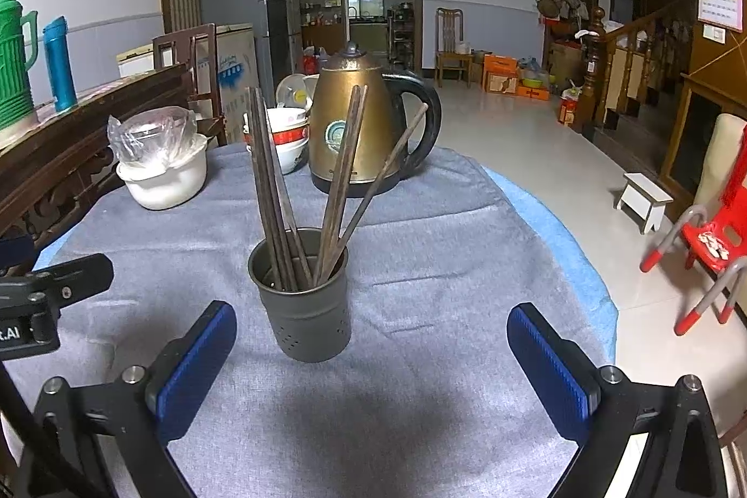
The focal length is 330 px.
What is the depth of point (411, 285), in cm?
36.1
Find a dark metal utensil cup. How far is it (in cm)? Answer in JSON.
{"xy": [304, 301], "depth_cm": 23.2}
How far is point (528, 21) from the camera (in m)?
3.809
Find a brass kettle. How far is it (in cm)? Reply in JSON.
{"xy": [381, 111], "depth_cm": 47.4}
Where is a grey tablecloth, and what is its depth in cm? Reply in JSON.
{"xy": [445, 274], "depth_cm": 37.5}
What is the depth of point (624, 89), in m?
2.245
